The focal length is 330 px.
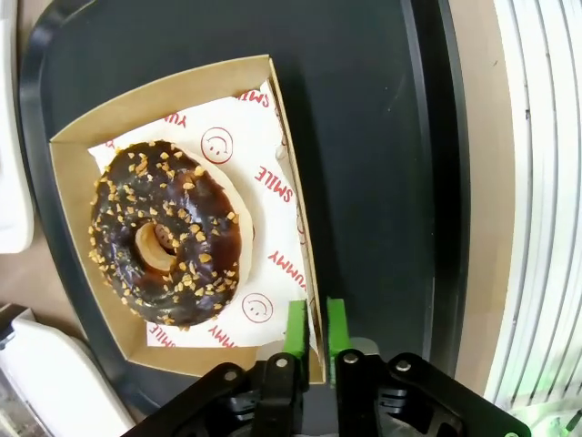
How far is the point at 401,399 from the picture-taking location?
3.40 inches

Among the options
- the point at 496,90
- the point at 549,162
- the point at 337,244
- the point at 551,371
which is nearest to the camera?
the point at 496,90

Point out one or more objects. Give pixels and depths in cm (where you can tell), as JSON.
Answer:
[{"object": "chocolate donut", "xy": [165, 233]}, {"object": "cardboard holder", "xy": [74, 182], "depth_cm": 15.4}]

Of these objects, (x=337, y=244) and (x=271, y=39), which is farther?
(x=337, y=244)

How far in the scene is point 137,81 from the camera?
0.519ft

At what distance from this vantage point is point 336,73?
0.447 ft

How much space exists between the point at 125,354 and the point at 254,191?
132 millimetres

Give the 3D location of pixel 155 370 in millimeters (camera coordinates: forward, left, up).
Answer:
(230, 108, -118)

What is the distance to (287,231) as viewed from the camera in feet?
0.503

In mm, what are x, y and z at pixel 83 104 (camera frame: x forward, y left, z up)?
(171, 132, 76)

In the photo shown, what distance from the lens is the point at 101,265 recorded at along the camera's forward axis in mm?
149

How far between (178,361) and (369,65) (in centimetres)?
18.9

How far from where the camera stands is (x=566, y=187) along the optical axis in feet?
0.751

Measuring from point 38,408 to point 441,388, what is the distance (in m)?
0.595

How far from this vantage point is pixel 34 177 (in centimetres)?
18.5

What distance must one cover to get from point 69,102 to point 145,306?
0.475 feet

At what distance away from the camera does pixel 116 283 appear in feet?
0.489

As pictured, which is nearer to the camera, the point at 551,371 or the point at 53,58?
the point at 53,58
